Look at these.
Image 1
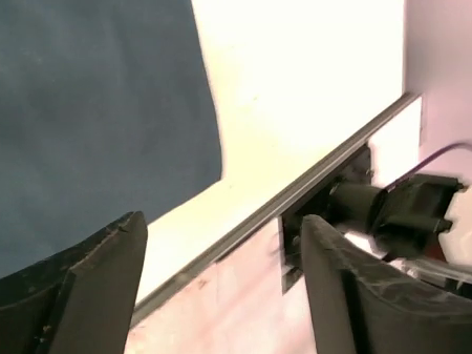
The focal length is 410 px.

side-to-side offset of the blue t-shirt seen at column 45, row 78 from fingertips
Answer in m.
Left by 0.094 metres
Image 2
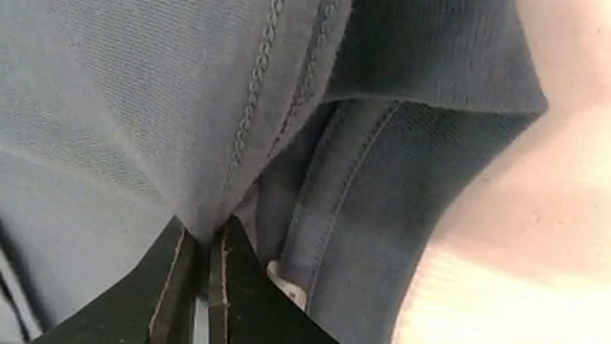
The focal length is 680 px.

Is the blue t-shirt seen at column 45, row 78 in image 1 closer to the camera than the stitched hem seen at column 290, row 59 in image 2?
No
